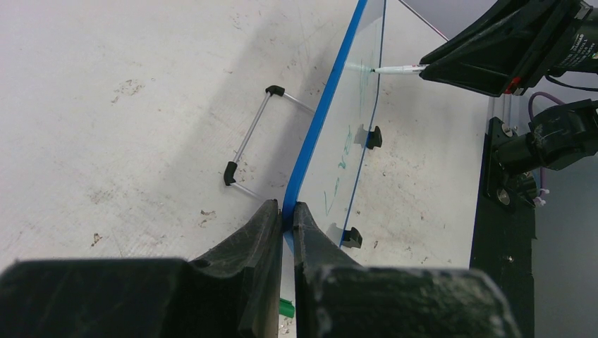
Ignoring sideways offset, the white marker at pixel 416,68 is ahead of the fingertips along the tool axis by 8.4in.
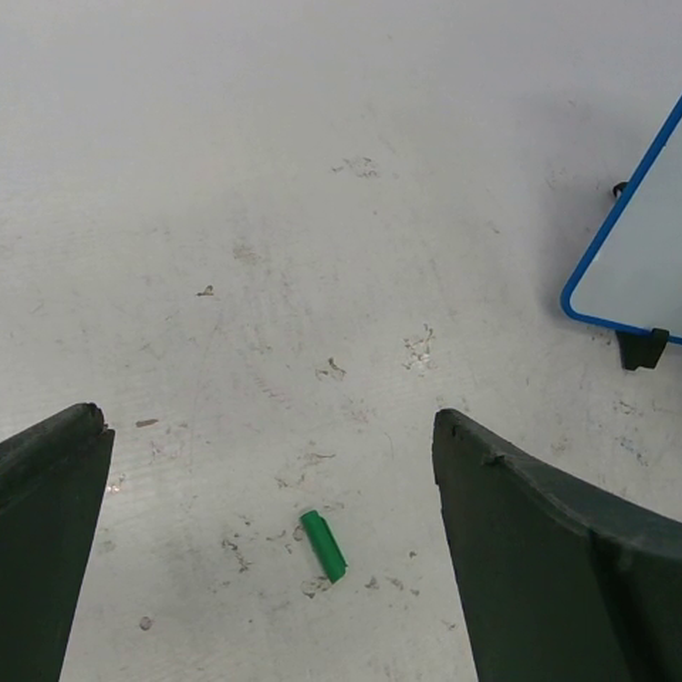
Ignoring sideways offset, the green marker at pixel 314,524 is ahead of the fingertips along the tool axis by 2.7in.
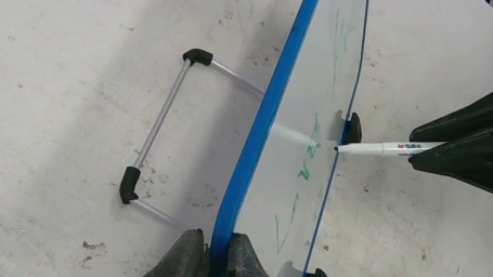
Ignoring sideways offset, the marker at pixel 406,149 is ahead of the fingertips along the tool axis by 5.4in.
